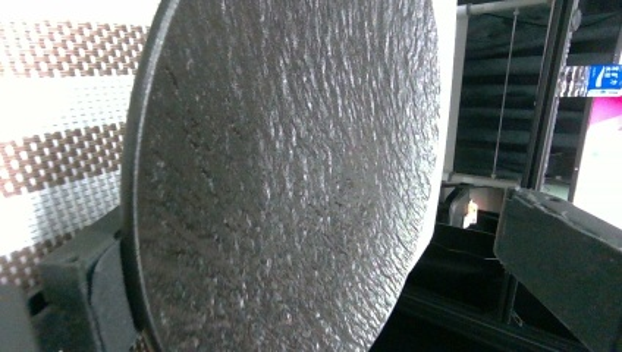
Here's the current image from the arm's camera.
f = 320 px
Need the closer of the spot at [66, 226] and the spot at [304, 297] to the camera.
Answer: the spot at [66, 226]
How much further away from here is the spot at [499, 57] than the spot at [254, 123] (cm)? Spell it out.
Answer: one hundred twenty-four centimetres
Is the camera more than 100 centimetres away from the spot at [462, 85]?
Answer: yep
Which is closest to the camera between the spot at [305, 97] and the spot at [432, 223]?
Answer: the spot at [305, 97]
